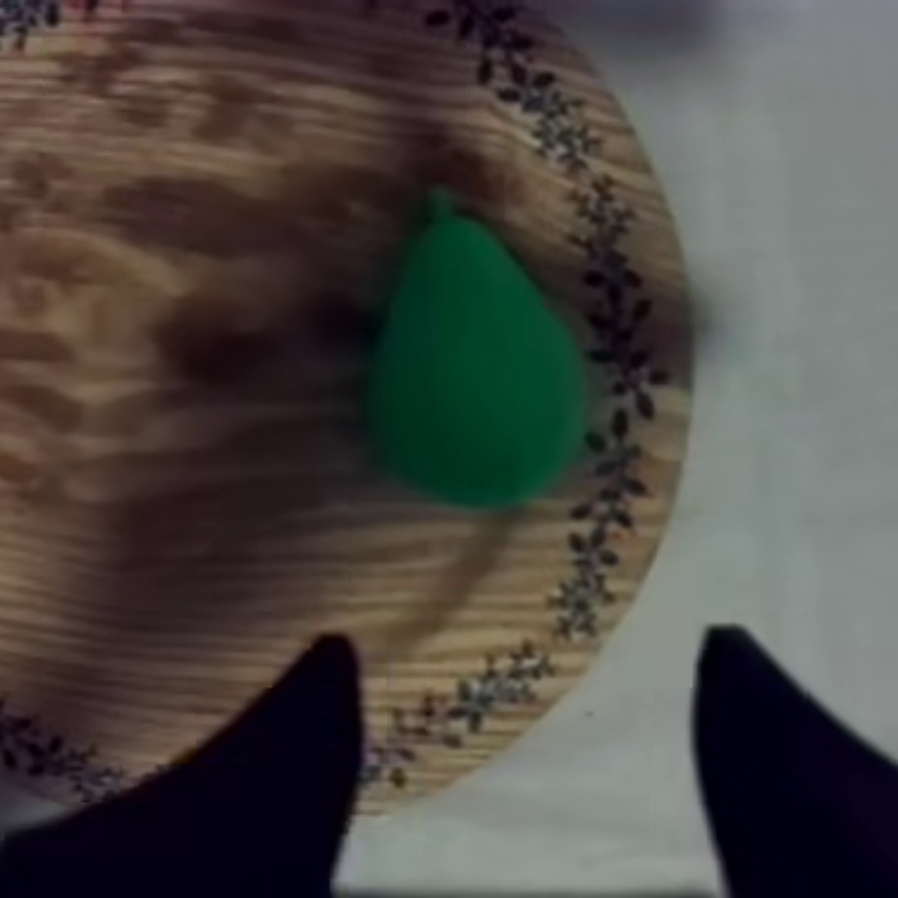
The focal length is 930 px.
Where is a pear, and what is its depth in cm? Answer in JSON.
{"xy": [476, 378], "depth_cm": 23.8}
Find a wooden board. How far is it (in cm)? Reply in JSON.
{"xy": [108, 213], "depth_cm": 24.8}
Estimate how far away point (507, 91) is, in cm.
26.5
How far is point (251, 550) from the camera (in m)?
0.278
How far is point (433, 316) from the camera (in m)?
0.240
